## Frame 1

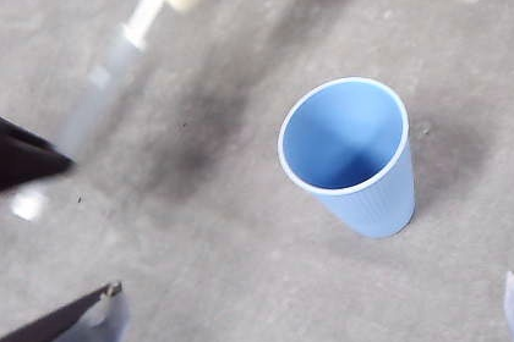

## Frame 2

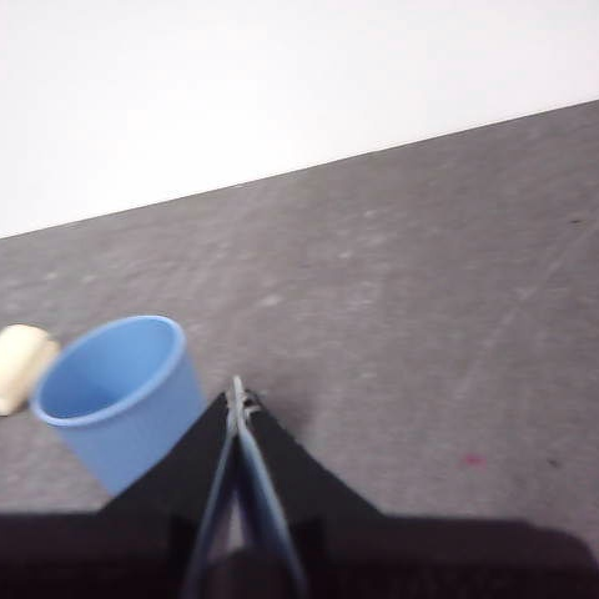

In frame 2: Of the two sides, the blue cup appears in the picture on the left.
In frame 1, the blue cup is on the right.
